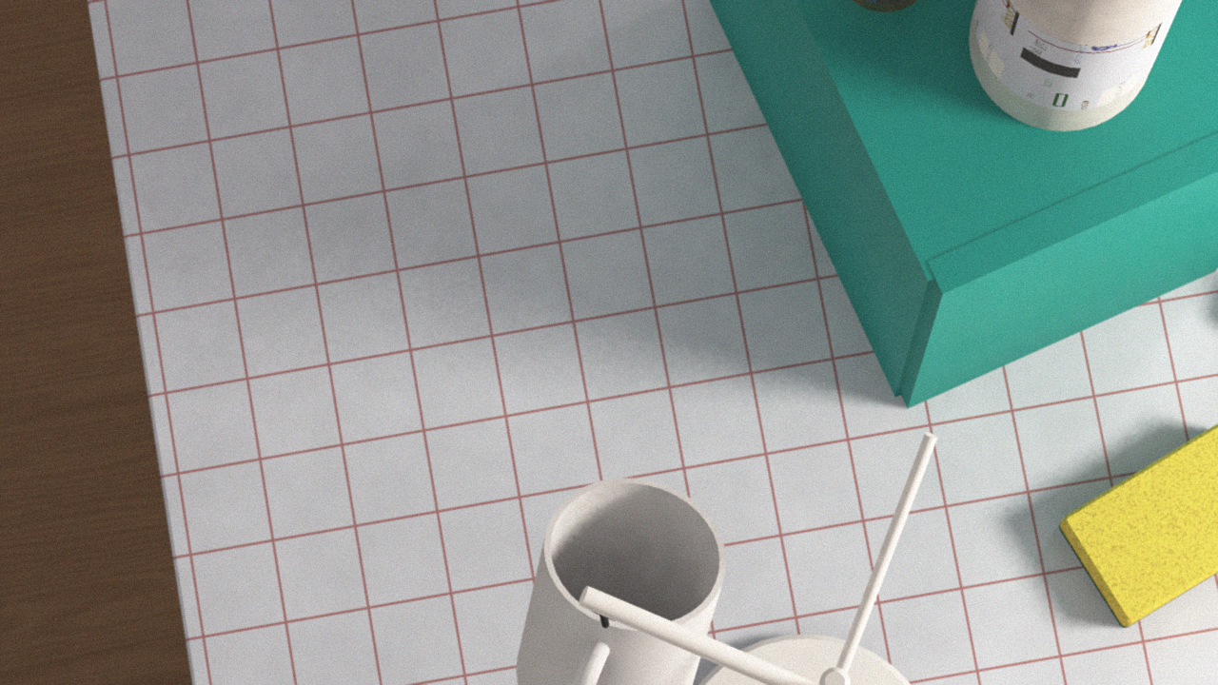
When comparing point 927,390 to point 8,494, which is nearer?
point 927,390

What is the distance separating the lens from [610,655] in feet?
5.79

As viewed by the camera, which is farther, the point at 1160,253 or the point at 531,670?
the point at 1160,253

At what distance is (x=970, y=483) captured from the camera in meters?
2.12

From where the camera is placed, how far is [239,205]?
7.097 ft

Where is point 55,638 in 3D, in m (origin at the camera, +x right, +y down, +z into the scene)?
(-0.437, 0.234, 3.049)

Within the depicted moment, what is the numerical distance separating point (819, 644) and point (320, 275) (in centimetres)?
34.6

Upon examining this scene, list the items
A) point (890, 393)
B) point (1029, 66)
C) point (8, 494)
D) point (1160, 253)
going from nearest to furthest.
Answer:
point (1029, 66), point (1160, 253), point (890, 393), point (8, 494)

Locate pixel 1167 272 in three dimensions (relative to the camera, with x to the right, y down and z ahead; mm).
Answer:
(298, -37, 2066)

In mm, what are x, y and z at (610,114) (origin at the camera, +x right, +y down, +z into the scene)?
(1, -128, 2168)

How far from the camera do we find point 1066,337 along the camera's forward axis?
2.13 metres

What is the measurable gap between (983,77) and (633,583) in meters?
0.29

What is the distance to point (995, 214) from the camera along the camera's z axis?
1823 millimetres

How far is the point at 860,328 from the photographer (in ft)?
7.03

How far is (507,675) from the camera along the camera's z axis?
211.1cm

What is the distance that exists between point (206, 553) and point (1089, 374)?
49.7cm

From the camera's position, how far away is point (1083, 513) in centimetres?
209.2

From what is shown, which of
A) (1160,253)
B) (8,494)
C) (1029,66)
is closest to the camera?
(1029,66)

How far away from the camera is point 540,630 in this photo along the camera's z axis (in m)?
1.79

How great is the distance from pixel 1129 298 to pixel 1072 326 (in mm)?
35

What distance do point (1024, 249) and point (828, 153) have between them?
0.585 feet

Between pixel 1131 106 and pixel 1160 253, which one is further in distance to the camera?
pixel 1160 253

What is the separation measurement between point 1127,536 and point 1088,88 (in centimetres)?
40.7
